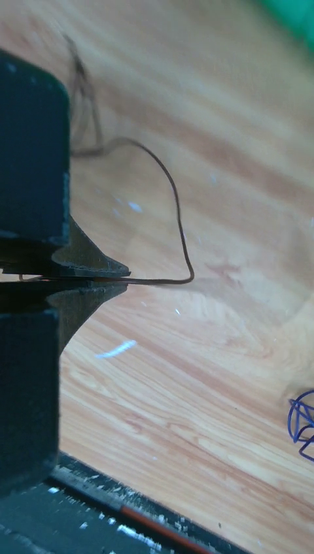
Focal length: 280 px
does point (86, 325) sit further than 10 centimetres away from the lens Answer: yes
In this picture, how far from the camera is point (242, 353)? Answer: 20.6 centimetres
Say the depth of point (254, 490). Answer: 23.0 centimetres
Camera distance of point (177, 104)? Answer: 17.6 centimetres
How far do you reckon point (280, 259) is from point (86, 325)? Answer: 14.7 centimetres
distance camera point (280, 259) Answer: 18.9 centimetres
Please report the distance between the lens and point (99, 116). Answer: 18.2 centimetres
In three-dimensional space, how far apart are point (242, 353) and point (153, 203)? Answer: 12.5 centimetres
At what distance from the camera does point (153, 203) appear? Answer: 19.0 centimetres
